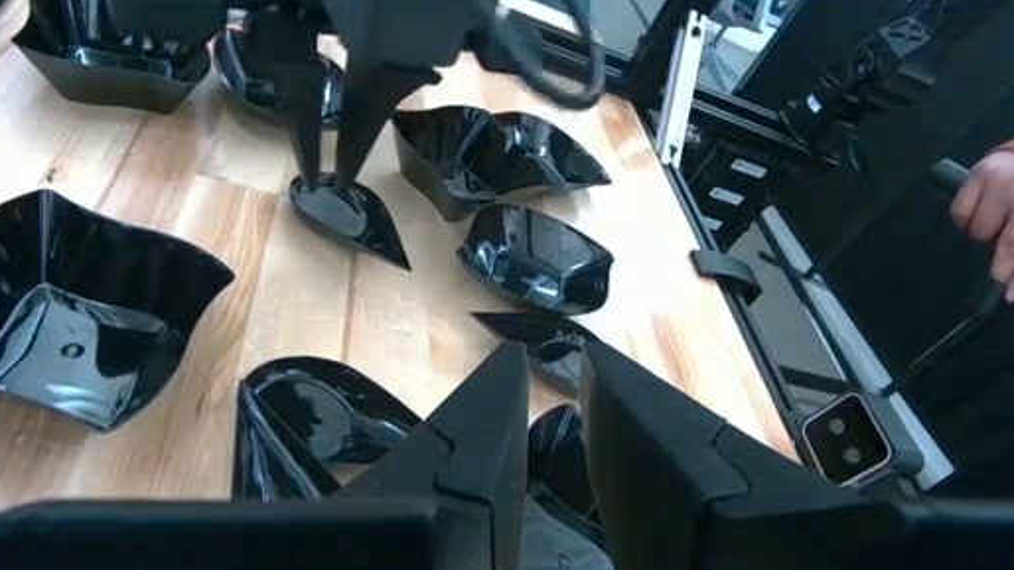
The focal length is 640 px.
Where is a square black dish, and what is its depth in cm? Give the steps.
Location: (46, 316)
Endpoints: (10, 394), (80, 208)
Apparent size = √((80 - 10)² + (394 - 208)²) = 199 px
True size ≈ 7.4 cm
Distance from the camera = focal length × true size / apparent size = 640 × 7.4 / 199 = 23.8 cm
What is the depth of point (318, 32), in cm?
27.3
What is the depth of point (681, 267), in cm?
48.0
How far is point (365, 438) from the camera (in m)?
0.255
